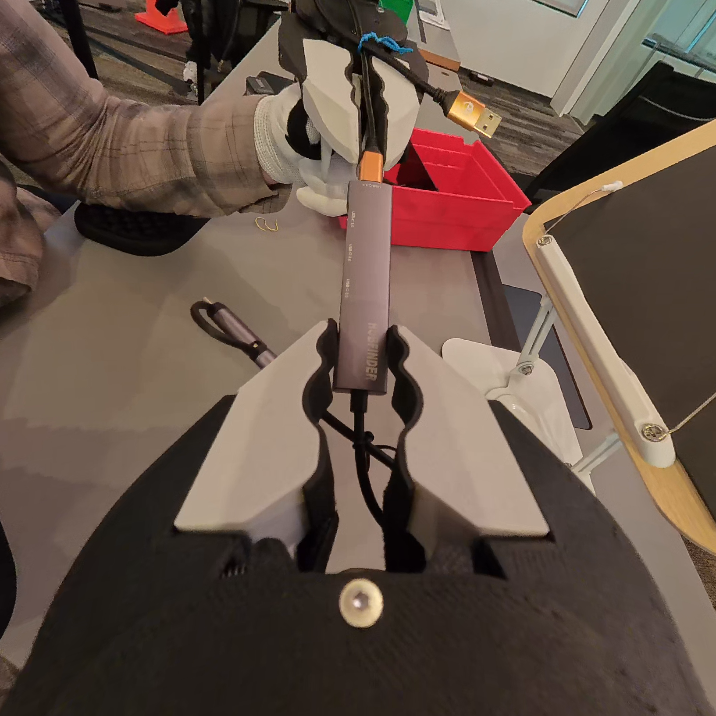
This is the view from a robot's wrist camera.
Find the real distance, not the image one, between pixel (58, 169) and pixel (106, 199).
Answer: about 0.048 m
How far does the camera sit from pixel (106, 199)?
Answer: about 0.413 m
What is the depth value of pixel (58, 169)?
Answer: about 0.372 m
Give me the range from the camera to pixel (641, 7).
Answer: about 3.576 m
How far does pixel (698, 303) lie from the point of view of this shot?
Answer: about 0.248 m
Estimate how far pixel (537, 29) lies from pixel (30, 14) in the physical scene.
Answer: about 5.418 m
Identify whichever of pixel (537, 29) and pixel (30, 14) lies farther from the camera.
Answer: pixel (537, 29)
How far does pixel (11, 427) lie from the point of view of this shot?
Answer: about 0.289 m
